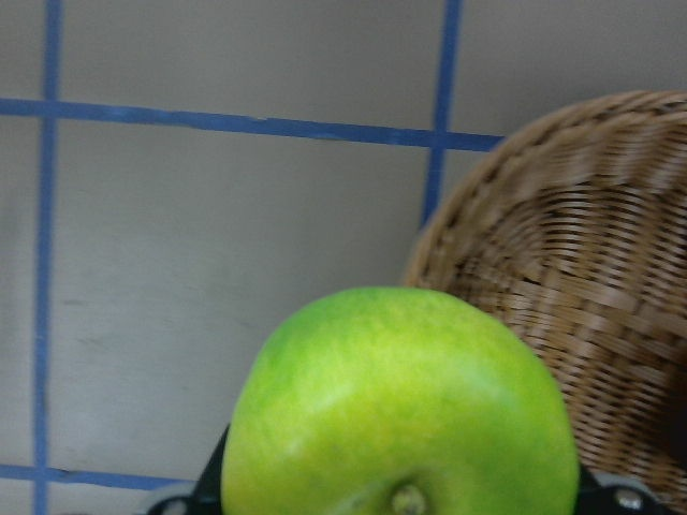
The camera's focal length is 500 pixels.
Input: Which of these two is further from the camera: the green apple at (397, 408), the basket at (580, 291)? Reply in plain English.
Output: The basket sits farther back.
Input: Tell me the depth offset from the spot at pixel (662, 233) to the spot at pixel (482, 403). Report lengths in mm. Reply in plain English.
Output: -193 mm, approximately.
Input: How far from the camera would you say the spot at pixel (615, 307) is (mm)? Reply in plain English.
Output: 302 mm.
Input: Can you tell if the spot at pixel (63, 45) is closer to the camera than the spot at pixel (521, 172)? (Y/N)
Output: N
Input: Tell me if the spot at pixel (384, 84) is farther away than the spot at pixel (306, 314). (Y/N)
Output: Y
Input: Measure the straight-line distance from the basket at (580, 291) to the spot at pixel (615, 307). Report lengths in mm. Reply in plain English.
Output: Approximately 24 mm.
